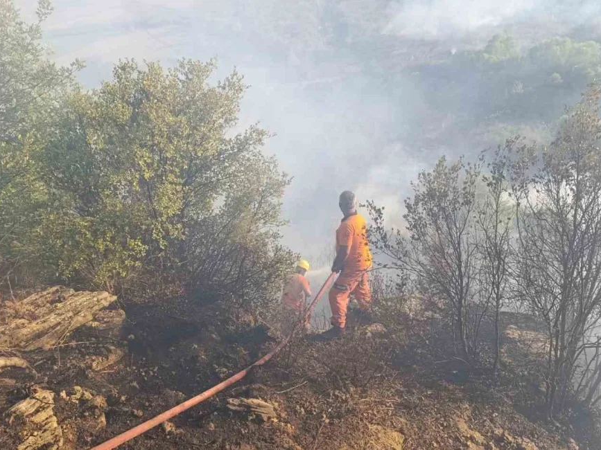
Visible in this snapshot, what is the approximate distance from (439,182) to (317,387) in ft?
10.2

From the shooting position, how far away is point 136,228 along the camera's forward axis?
18.5 feet

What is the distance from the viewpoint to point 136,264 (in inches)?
205

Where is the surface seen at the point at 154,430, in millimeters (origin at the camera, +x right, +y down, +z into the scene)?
(-1258, 1777, 3291)

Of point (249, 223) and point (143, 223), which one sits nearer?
point (143, 223)

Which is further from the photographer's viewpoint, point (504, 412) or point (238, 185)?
point (238, 185)

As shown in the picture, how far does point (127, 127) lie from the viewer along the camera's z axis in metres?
6.00

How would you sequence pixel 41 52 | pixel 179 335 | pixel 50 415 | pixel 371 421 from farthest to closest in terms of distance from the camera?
1. pixel 41 52
2. pixel 179 335
3. pixel 371 421
4. pixel 50 415

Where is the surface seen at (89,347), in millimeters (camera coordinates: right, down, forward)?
(-2460, 1428, 4402)

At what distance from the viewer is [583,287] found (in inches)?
190

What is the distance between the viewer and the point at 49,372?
3.80 metres

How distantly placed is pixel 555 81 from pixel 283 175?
109 ft

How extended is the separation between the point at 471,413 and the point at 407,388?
2.37ft

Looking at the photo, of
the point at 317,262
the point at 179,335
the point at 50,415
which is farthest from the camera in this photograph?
the point at 317,262

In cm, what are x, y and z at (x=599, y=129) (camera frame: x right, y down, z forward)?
(352, -113, 473)

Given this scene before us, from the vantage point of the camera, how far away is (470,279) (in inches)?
206

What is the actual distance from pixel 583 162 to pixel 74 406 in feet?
19.6

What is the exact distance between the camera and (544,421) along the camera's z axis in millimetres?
4839

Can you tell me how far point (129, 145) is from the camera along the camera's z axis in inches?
228

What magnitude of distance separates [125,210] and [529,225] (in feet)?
18.5

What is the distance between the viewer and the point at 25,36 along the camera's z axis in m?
9.03

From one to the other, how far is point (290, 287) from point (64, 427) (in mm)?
4781

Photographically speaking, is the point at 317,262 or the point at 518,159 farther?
the point at 317,262
